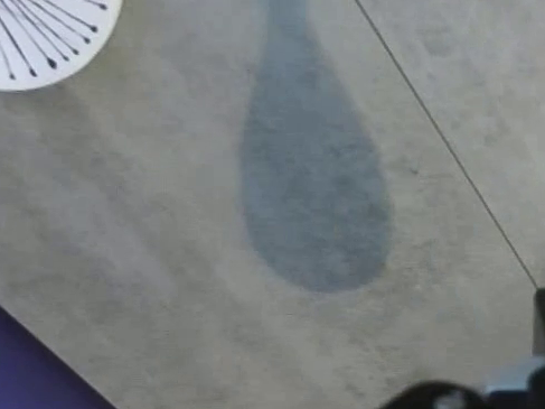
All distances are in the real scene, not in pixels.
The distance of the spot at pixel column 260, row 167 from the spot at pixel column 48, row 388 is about 18 centimeters.
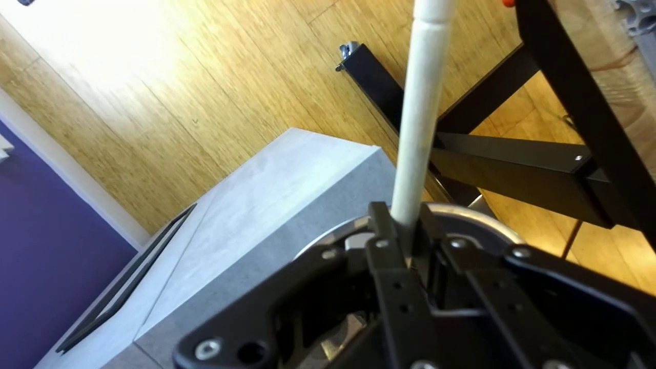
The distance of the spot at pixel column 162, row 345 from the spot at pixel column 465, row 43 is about 109 centimeters.
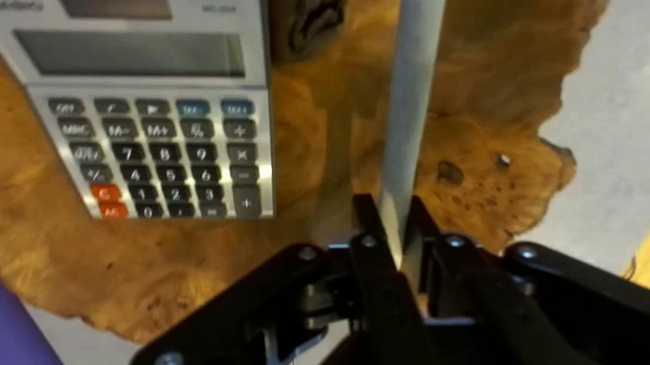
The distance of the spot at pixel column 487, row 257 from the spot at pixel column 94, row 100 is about 15 centimeters.
